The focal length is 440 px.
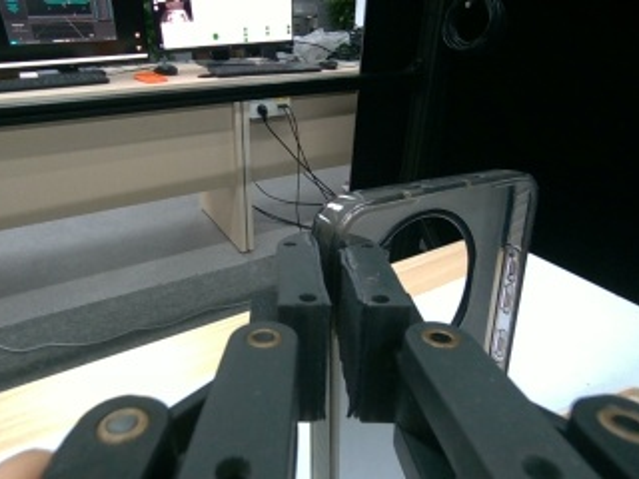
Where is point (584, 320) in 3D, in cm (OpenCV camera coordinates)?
(30.7, 9.4, 52.5)

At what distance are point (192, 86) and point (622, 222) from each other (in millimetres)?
1099

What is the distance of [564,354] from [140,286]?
5.117 feet

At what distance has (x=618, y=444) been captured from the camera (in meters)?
0.054

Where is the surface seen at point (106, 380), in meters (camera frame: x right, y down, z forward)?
(-0.224, 0.148, 0.440)

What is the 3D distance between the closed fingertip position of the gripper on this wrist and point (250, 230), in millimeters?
1807

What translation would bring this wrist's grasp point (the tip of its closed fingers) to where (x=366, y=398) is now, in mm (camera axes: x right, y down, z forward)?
(7, 22, -33)

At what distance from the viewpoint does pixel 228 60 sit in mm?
1853

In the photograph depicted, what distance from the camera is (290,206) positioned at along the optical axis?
7.783 ft

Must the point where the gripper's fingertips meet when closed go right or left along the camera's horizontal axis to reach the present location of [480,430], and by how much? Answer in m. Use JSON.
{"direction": "right", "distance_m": 0.018}

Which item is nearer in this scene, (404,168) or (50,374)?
(50,374)

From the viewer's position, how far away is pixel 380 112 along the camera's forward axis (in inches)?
57.81

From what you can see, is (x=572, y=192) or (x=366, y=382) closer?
(x=366, y=382)

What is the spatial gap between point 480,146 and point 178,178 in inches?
42.01

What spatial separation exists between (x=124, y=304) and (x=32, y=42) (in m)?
1.005

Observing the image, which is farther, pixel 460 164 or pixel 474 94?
pixel 460 164

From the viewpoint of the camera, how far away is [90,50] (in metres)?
1.590

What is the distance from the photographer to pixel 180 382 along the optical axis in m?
0.440

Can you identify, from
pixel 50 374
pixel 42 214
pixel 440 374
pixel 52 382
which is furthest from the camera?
pixel 42 214

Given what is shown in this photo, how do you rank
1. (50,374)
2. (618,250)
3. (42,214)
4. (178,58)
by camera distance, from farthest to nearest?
(178,58) → (42,214) → (50,374) → (618,250)

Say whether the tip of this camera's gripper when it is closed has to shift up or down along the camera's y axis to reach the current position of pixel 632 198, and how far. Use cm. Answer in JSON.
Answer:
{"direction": "up", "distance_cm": 10.0}

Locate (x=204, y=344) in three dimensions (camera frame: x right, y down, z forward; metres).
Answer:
(-0.134, 0.122, 0.495)

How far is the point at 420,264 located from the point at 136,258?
1545mm

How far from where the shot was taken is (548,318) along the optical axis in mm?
528

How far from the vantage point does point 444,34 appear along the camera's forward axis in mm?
1282

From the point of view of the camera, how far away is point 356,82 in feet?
4.449

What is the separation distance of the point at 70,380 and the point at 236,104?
1.320 meters
